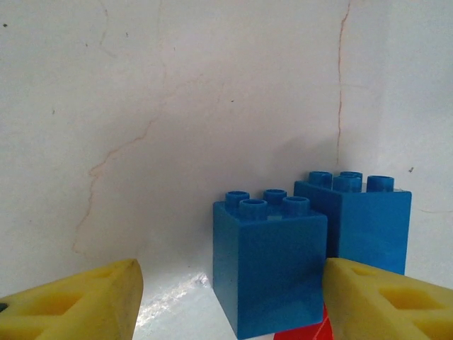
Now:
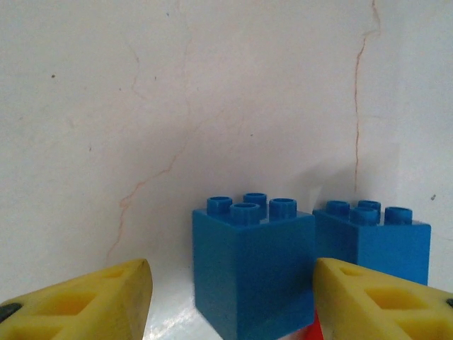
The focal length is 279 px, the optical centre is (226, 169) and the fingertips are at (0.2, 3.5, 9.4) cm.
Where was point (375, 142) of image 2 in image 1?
[358, 112]
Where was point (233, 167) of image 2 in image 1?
[211, 136]
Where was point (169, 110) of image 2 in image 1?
[143, 71]
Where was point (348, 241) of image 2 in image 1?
[331, 209]
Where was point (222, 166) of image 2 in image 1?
[200, 135]
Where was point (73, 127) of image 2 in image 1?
[31, 87]
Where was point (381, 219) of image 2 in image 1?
[362, 188]
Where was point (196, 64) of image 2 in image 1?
[172, 20]
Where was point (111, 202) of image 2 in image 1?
[79, 171]
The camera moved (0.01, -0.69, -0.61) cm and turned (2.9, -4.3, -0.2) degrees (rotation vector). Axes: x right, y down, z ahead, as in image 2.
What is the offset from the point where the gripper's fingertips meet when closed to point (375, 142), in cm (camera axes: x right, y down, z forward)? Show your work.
In image 1: (358, 112)
Lens distortion: small
With the camera's turn undone = (358, 112) rotated by (-2.9, 4.3, 0.2) degrees = (383, 125)
Shift in y = 125 - 142 = -17 px
Pixels from centre = 125 - 169 = -44 px
Depth = (focal length * move down - pixels from centre * move ahead) / shift = (279 * (-0.69) - (-44) * (-0.61)) / (-17) = (-192.51 - 26.84) / (-17) = -219.35 / (-17) = 12.9 cm
Right of the camera = (x - centre x) * depth / focal length = (375 - 226) * 12.9 / 279 = 6.9 cm
Down from the camera = (y - centre y) * depth / focal length = (142 - 169) * 12.9 / 279 = -1.2 cm
From the fingertips = (right, down, depth) - fingertips = (6.9, -1.2, 12.9) - (0.2, 3.5, 9.4) = (6.7, -4.7, 3.5) cm
Between the fingers? no
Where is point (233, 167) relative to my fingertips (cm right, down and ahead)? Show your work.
In image 1: (211, 136)
Lens distortion: small
With the camera's turn undone = (211, 136) rotated by (-2.9, 4.3, 0.2) degrees = (232, 150)
Shift in y = 150 - 167 = -17 px
Pixels from centre = 150 - 169 = -19 px
Depth = (focal length * move down - pixels from centre * move ahead) / shift = (279 * (-0.69) - (-19) * (-0.61)) / (-17) = (-192.51 - 11.59) / (-17) = -204.1 / (-17) = 12.0 cm
Right of the camera = (x - centre x) * depth / focal length = (233 - 226) * 12.0 / 279 = 0.3 cm
Down from the camera = (y - centre y) * depth / focal length = (167 - 169) * 12.0 / 279 = -0.1 cm
From the fingertips = (right, down, depth) - fingertips = (0.3, -0.1, 12.0) - (0.2, 3.5, 9.4) = (0.1, -3.6, 2.6) cm
Between the fingers? no
